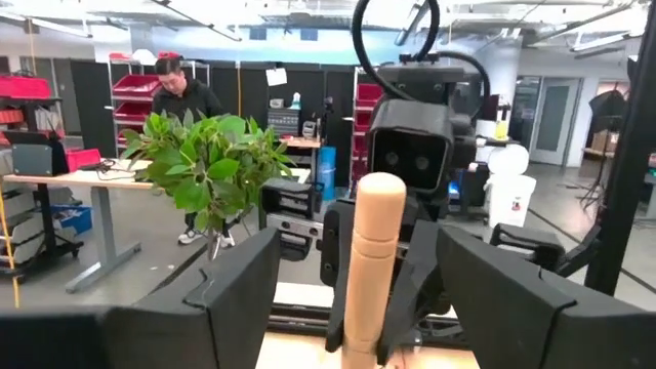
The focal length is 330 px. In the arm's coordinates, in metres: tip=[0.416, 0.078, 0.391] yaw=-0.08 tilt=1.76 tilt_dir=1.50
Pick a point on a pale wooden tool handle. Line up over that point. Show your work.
Pale wooden tool handle: pixel (381, 186)
Going straight down, the gripper lands at: (361, 245)
Offset right in the image ≈ 0.006 m
Offset up in the image ≈ 0.003 m
Image right, in the arm's axes = (cos(yaw), sin(yaw)) = (cos(-0.08), sin(-0.08)) = (0.997, -0.080)
Image up, in the arm's axes = (-sin(yaw), cos(yaw)) = (0.080, 0.997)
Move = offset right · image right + offset up · image up = 0.006 · (0.997, -0.080) + 0.003 · (0.080, 0.997) = (0.006, 0.003) m
New position = tip + move = (0.416, 0.078) + (0.006, 0.003) = (0.422, 0.081) m
Length of the move = √(0.006² + 0.003²) = 0.007 m
Lined up before moving (within 0.02 m)? 0.007 < 0.02, so yes
